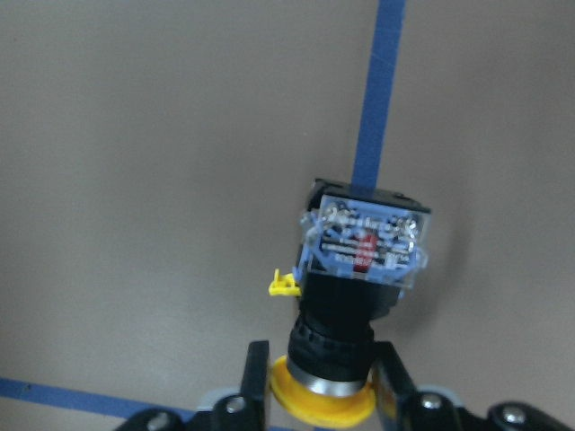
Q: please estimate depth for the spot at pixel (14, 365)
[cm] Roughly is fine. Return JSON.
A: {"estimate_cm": 19}
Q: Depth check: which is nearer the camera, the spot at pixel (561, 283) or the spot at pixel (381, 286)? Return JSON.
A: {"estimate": "spot at pixel (381, 286)"}
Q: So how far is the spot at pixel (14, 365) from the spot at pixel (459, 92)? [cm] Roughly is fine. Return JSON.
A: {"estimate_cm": 22}
